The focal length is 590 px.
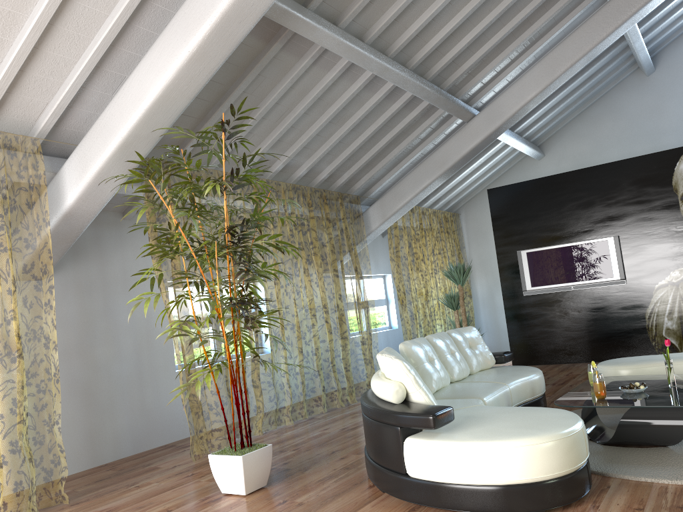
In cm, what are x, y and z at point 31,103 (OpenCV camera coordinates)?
(-215, -106, 411)

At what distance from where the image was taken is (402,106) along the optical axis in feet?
21.5

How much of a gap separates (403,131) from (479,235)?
3.91 meters

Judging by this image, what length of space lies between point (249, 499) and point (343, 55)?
3472 millimetres

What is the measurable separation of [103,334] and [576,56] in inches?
225

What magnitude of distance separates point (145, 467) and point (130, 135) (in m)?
2.73

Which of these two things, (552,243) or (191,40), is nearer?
(191,40)

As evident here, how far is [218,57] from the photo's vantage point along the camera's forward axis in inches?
149

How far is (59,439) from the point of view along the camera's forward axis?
8.11 metres

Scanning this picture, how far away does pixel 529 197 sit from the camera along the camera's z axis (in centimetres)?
840

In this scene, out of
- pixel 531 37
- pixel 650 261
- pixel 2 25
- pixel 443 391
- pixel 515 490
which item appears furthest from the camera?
pixel 650 261

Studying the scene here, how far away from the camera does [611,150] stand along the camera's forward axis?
9.35 meters

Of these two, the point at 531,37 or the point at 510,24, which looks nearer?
the point at 510,24

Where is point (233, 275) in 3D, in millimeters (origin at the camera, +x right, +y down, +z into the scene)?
(-723, 132, 3968)

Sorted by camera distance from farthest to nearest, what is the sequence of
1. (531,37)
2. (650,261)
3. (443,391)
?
(650,261) → (531,37) → (443,391)

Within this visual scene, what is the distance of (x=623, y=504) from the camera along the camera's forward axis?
2.87m

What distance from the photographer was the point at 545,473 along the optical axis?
284 cm

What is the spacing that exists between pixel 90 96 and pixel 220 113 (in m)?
1.12

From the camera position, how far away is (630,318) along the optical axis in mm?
7665

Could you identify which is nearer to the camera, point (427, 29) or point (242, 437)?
point (242, 437)

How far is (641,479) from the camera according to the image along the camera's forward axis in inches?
124

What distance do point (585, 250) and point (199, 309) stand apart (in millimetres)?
5897

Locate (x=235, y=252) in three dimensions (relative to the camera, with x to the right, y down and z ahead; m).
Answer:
(-0.72, -0.02, 4.01)
